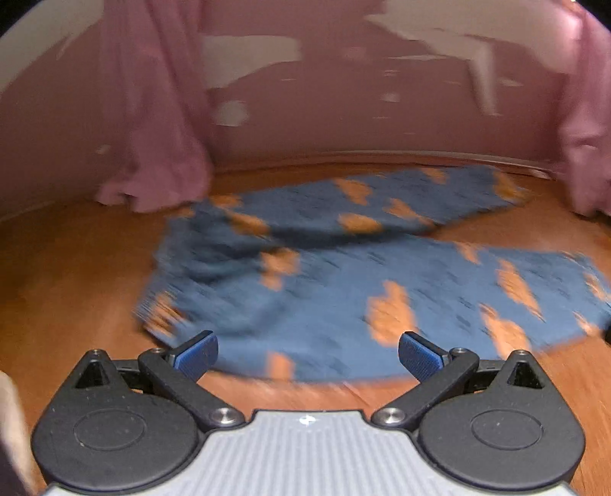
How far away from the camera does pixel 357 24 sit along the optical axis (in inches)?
17.07

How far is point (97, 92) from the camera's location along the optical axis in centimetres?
41.8

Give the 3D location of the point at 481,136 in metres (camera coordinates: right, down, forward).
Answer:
(0.460, -0.332, 0.594)

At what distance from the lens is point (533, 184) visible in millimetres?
559

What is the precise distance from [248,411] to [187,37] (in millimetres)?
605

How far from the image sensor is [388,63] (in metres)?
0.49

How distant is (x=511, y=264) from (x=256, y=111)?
552mm

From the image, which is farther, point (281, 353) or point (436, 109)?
point (436, 109)

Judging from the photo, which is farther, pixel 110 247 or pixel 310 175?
pixel 310 175

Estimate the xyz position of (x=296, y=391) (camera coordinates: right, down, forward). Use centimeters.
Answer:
(-0.9, 10.7, 21.4)

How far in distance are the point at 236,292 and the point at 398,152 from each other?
519 millimetres

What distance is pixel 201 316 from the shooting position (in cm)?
27.5

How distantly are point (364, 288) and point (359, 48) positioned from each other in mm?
513

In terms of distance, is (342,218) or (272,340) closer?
(272,340)

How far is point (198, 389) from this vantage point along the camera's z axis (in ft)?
0.23

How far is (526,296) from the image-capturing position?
273mm

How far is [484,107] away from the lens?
544 millimetres
